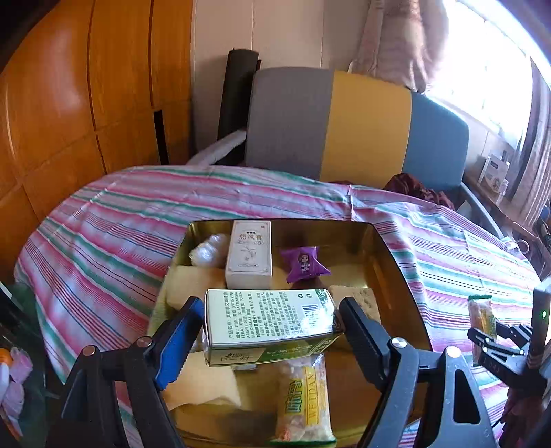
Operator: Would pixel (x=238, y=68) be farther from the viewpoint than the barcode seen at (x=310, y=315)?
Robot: yes
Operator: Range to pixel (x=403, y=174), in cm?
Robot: Looks like 60.1 cm.
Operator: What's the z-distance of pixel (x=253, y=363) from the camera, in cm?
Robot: 10.3 cm from the camera.
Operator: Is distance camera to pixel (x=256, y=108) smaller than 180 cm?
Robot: yes
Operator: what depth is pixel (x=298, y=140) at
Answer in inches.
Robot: Depth: 33.9 in.
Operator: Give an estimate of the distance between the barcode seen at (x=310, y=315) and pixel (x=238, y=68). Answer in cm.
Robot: ~116.0 cm
